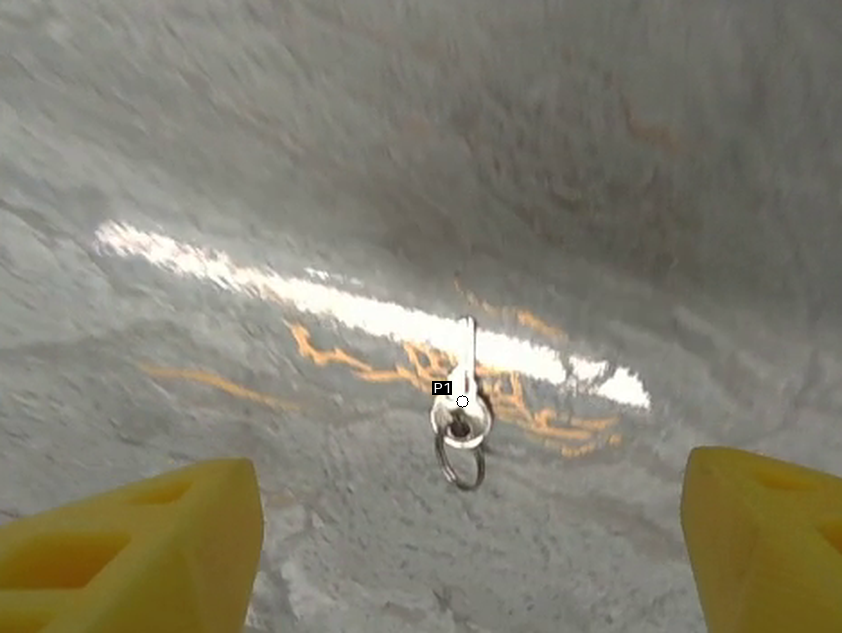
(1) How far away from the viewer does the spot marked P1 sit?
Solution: around 15.9 cm
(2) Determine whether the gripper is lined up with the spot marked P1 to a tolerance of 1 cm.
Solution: no
